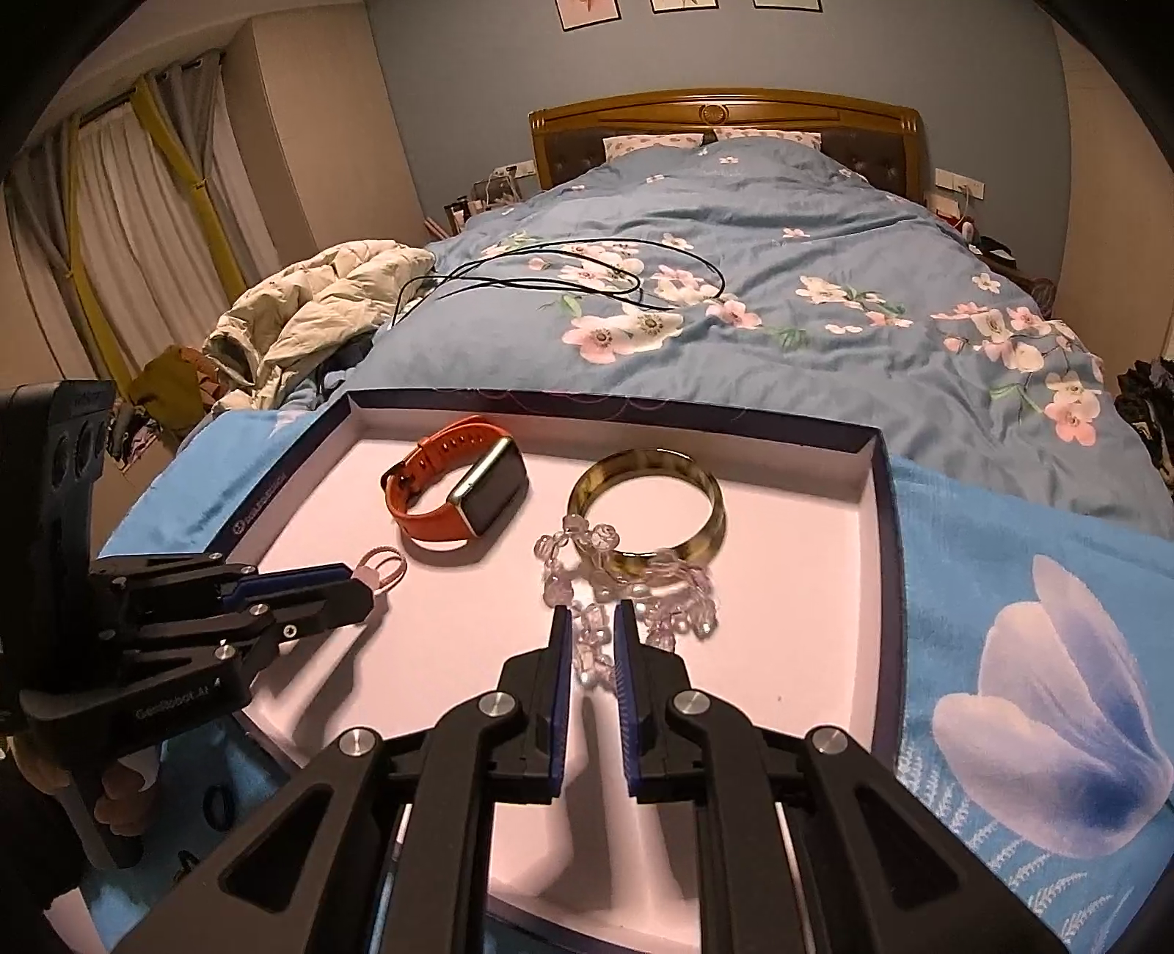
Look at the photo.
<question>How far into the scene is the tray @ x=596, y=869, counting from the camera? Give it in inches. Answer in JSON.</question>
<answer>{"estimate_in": 3.8}</answer>
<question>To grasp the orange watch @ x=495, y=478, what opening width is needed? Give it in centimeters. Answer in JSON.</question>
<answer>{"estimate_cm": 6.2}</answer>
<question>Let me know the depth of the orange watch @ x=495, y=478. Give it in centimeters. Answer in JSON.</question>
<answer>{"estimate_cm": 18.8}</answer>
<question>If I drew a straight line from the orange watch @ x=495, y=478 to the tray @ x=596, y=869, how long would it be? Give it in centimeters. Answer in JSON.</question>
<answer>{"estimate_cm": 15.2}</answer>
